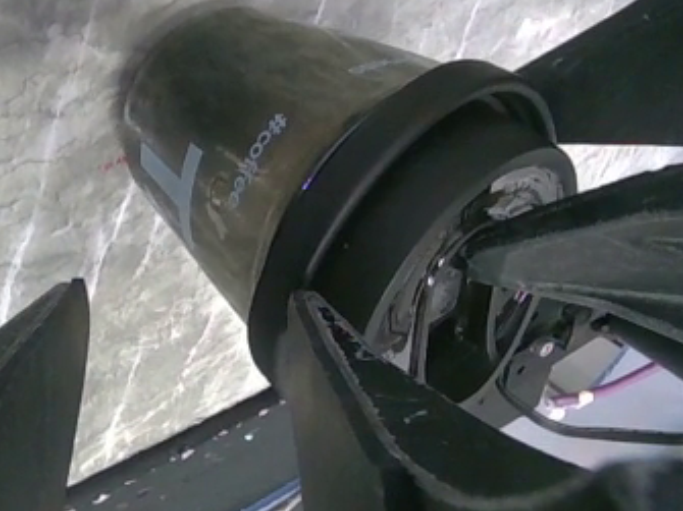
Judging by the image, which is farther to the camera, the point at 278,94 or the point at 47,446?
the point at 278,94

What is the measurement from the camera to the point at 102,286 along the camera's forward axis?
252mm

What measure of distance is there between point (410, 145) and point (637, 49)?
0.06m

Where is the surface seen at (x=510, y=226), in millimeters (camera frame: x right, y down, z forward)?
(34, -6, 171)

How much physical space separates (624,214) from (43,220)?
0.507 ft

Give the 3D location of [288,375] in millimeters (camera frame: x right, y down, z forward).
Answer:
(-10, 22, 151)

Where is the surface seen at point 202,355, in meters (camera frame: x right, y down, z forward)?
(-0.053, 0.038, 0.302)

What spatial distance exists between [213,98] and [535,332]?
31.0cm

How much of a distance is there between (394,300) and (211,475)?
21.7 centimetres

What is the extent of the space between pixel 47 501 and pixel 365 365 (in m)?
0.05

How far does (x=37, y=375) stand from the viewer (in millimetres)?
103

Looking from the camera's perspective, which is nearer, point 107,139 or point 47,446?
point 47,446

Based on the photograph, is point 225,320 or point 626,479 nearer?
point 626,479

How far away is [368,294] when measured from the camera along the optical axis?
0.15 metres

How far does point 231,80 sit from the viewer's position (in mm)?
187

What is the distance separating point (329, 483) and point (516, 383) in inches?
15.33

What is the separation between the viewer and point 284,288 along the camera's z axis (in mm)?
155

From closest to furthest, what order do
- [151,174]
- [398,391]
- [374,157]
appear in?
[398,391] → [374,157] → [151,174]

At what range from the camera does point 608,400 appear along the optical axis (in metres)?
0.59

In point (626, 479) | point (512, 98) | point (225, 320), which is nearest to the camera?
point (626, 479)

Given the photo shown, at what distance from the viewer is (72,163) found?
22.1 centimetres

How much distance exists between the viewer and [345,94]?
0.16 metres

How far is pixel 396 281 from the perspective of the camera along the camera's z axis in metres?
0.15
